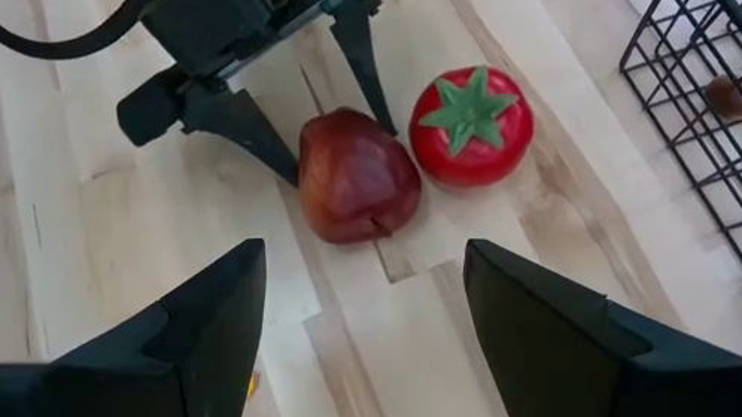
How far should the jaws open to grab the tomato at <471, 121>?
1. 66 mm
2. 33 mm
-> 1.
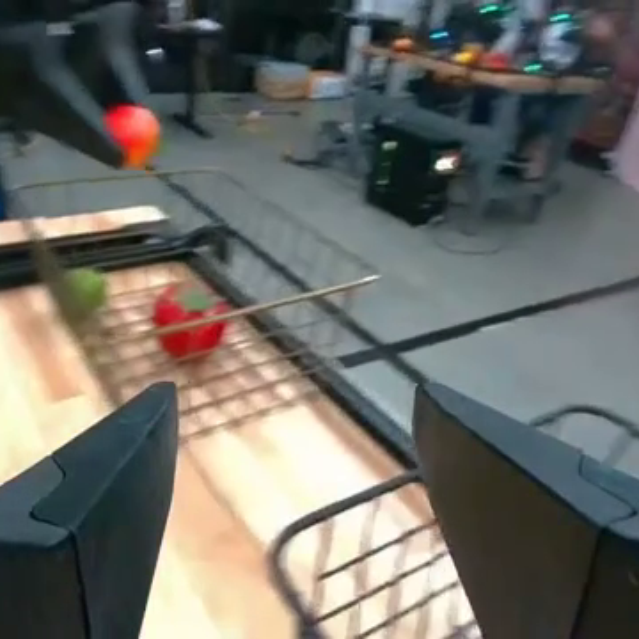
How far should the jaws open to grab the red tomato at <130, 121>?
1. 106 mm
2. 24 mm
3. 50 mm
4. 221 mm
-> 2.
